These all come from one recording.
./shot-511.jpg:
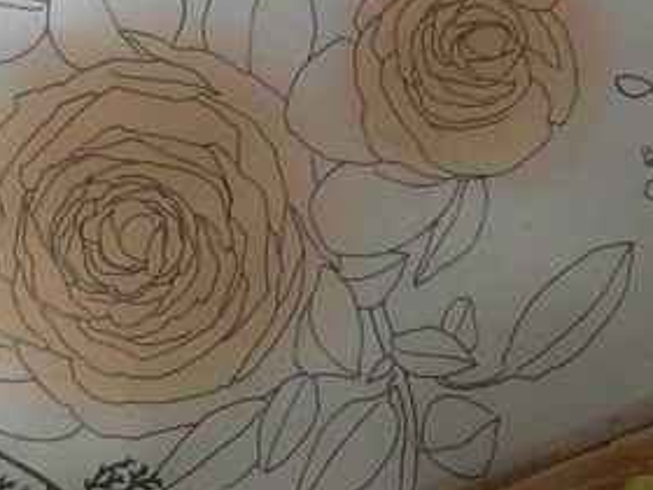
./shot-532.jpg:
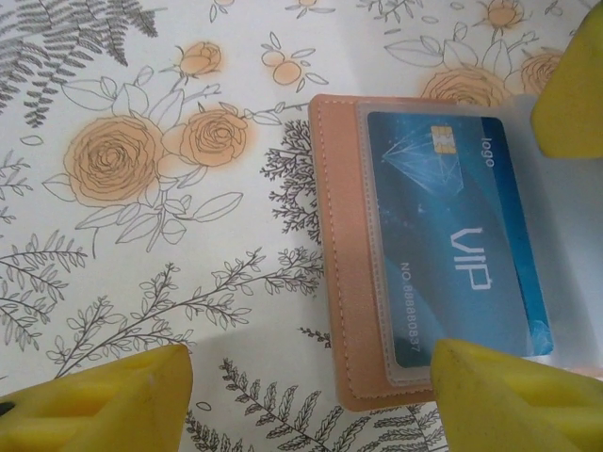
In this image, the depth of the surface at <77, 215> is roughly 14.1 cm.
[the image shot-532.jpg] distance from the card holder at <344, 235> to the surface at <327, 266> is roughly 1.2 cm
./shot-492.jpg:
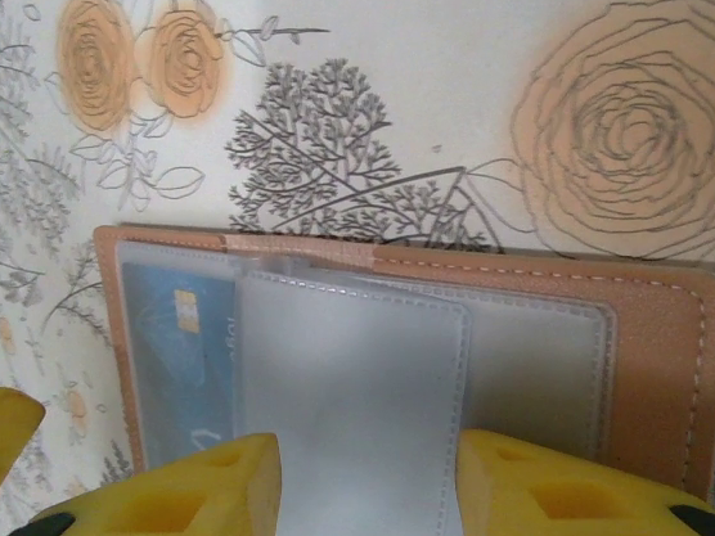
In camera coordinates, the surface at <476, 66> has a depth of 8.7 cm.
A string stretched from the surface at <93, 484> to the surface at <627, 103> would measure 22.9 cm.
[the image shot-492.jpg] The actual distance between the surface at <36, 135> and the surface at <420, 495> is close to 17.1 cm.
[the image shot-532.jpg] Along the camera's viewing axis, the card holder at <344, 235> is 12.1 cm out.
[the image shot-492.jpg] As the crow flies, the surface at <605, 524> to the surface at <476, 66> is 7.2 cm.
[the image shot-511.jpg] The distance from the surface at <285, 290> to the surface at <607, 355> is 3.8 cm.
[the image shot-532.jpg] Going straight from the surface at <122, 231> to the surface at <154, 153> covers 3.4 cm.
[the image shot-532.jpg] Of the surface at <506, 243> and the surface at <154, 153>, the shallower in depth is the surface at <506, 243>.
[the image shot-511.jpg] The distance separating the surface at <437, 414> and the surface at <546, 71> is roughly 4.1 cm.
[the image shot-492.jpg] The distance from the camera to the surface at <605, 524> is 6.0 cm.
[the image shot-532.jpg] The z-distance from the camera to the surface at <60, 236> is 13.8 cm.
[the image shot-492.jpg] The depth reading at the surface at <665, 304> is 7.6 cm.
